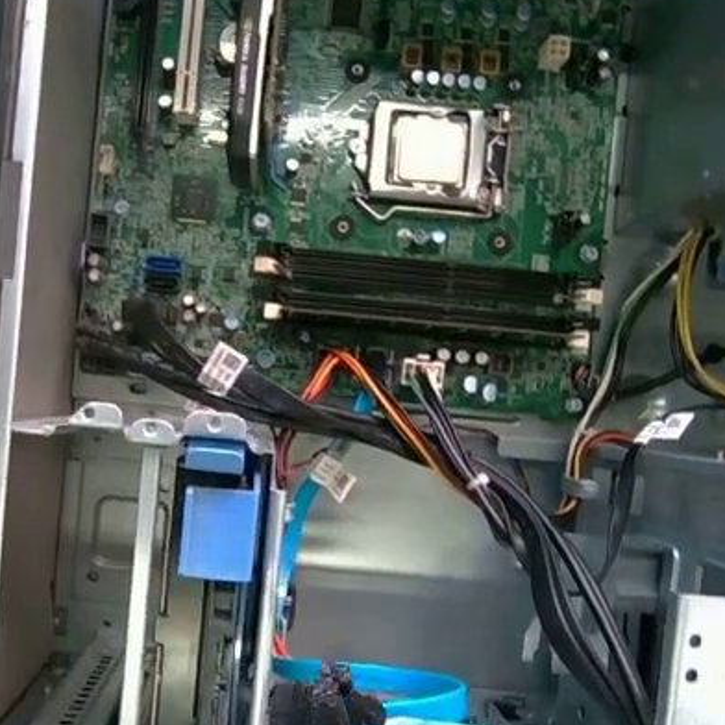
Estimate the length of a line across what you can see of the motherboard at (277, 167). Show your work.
True size: about 24.4 cm
Opposite edges: (97, 151), (611, 199)
Apparent size = sqrt((611 - 97)^2 + (199 - 151)^2) = 516 px
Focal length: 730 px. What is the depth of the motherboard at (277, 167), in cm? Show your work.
Distance from the camera = focal length * true size / apparent size = 730 * 24.4 / 516 = 34.5 cm
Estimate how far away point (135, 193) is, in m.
0.344
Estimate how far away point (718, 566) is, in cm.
23.8
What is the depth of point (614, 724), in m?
0.243
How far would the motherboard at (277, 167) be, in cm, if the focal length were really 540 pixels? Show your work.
Distance from the camera = focal length * true size / apparent size = 540 * 24.4 / 516 = 25.5 cm
